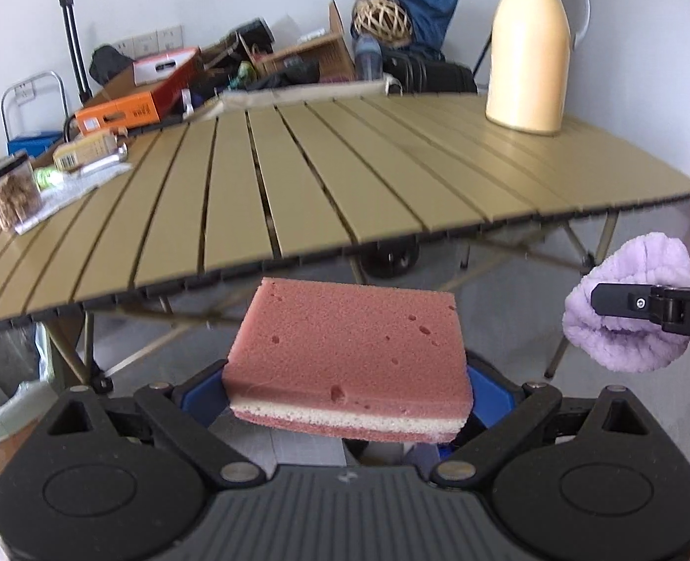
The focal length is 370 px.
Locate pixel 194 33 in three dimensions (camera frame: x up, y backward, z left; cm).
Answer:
(81.7, -95.1, 50.3)

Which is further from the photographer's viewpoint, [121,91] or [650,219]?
[650,219]

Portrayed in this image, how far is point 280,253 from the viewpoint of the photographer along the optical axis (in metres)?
0.274

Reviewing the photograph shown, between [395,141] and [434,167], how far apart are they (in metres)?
0.104

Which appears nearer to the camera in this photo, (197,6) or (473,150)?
(473,150)

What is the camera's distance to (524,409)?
0.082 metres

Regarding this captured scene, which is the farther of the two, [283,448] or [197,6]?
[197,6]

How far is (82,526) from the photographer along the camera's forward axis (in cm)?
3.6

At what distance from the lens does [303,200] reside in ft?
1.119

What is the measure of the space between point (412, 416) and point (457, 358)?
0.104ft

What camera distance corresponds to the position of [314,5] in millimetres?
999

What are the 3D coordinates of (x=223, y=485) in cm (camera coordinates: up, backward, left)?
(-3.7, -5.6, 2.2)

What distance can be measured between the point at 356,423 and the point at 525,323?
86.6 cm

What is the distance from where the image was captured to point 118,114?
636mm

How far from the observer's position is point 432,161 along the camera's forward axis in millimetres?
413

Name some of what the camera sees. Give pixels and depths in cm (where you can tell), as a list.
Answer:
- lined bin [1,388]
- clear jar [11,195]
- pink sponge [347,344]: 14.7 cm
- table [332,166]: 40.6 cm
- cream thermos jug [530,42]: 43.3 cm

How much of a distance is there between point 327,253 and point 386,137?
0.940 feet

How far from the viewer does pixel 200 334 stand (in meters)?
0.888
